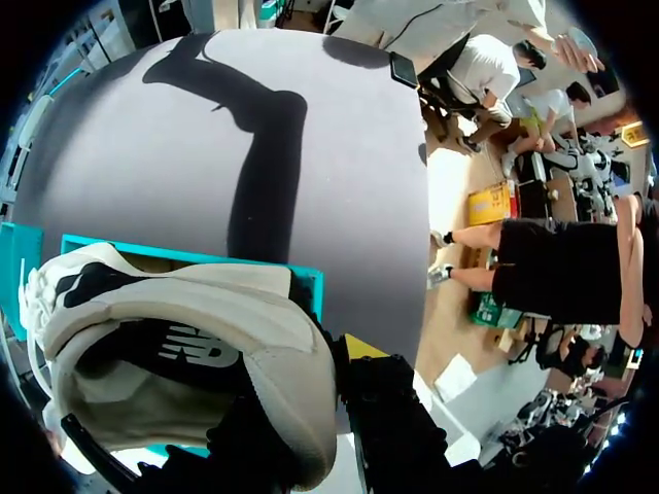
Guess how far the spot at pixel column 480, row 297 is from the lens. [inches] approx. 49.2in
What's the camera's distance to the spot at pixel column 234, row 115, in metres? approx. 0.321m
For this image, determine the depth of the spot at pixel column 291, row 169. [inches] approx. 13.4in
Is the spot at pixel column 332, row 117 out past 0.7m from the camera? no
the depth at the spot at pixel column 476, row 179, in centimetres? approx. 145.9cm
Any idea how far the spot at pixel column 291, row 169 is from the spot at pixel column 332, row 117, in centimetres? approx. 14.1cm
